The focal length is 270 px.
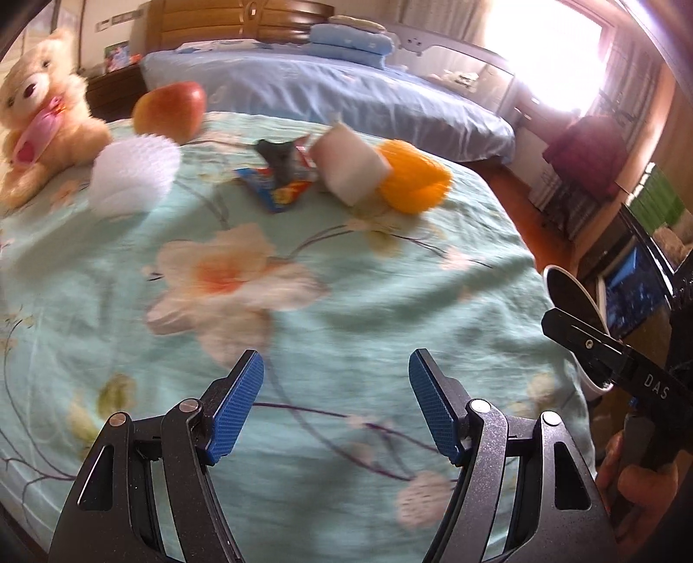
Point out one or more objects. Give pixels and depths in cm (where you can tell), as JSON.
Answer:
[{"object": "orange foam fruit net", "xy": [414, 176]}, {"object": "white foam block", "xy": [351, 167], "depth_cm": 18.9}, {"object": "pale green floral bedspread", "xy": [347, 303], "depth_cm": 15.7}, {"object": "pink bib", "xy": [41, 117]}, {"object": "white ribbed foam fruit sleeve", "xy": [134, 173], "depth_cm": 13.8}]

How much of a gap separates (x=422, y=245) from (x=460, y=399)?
153mm

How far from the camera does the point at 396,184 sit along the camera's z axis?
0.673 feet

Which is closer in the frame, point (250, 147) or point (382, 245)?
point (382, 245)

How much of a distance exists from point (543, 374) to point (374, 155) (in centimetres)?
21.6

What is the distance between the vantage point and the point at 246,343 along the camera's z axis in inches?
5.10

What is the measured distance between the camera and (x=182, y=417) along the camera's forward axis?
6.6 cm

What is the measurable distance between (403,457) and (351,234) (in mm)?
153

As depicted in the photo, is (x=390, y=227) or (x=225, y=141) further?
(x=225, y=141)

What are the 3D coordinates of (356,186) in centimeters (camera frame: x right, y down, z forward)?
(1.8, -7.8, 20.1)

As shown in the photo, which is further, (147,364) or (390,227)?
(390,227)

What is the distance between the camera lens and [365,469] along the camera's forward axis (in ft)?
0.333

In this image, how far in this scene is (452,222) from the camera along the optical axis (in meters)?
0.243

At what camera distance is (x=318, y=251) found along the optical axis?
17.9cm

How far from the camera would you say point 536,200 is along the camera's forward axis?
1746mm

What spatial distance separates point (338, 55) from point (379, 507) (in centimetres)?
185.9

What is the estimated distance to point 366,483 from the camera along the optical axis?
0.318 feet

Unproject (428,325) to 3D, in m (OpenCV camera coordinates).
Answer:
(0.059, 0.025, 0.158)
